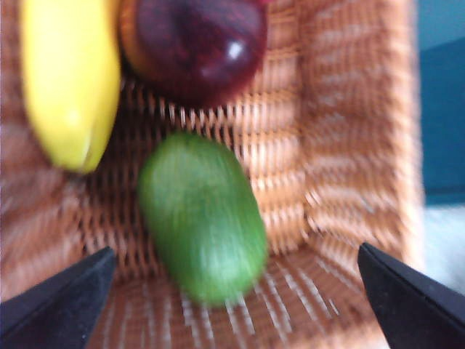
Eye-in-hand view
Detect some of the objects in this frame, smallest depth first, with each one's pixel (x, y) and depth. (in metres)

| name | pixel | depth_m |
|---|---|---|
| dark red apple | [193, 53] | 0.130 |
| yellow banana | [71, 65] | 0.136 |
| green avocado | [200, 209] | 0.140 |
| brown wicker basket | [325, 135] | 0.184 |

